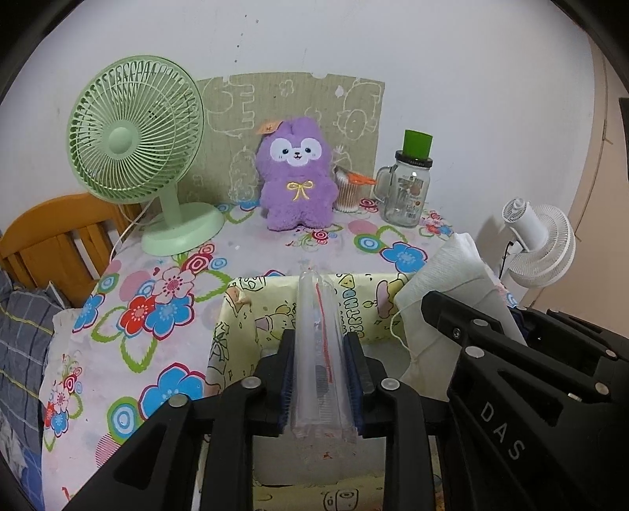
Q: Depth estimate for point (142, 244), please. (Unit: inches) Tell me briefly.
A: Point (142, 244) lies at roughly 14.6in from the camera.
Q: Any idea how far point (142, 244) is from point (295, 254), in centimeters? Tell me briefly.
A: Going straight from point (142, 244) to point (295, 254) covers 29.9cm.
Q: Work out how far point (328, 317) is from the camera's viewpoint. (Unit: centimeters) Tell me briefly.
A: Point (328, 317) sits 11.3cm from the camera.
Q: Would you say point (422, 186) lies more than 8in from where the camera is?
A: Yep
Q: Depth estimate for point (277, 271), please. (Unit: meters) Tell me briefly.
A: Point (277, 271) lies at roughly 0.338m from the camera.
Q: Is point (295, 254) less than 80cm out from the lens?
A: Yep
